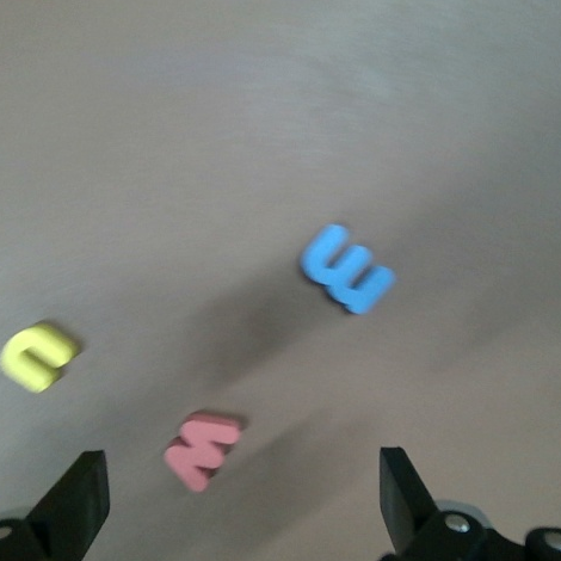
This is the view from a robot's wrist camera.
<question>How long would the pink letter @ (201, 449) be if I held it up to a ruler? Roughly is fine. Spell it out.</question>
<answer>Four centimetres</answer>
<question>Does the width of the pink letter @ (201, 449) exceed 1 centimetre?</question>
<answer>Yes</answer>
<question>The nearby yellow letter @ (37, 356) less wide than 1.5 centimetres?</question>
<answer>No</answer>
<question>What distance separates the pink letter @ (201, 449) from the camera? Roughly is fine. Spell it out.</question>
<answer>Twenty-one centimetres</answer>
